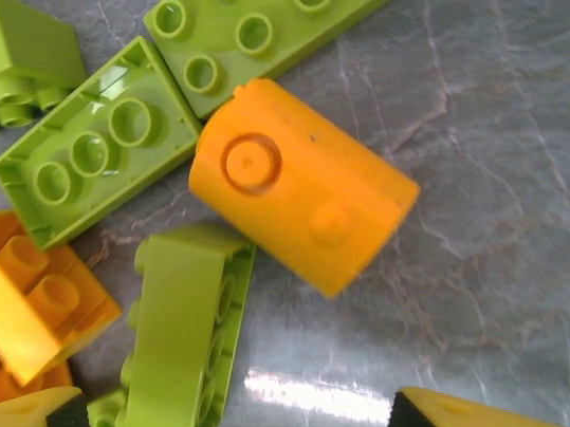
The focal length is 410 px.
To help someone find the orange brick seen at [301, 185], should I tell them to look right of the lime green brick seen at [175, 360] in the image? yes
To remove the lime green brick seen at [175, 360] from the shot by discarding one half, right or left, which half goes? left
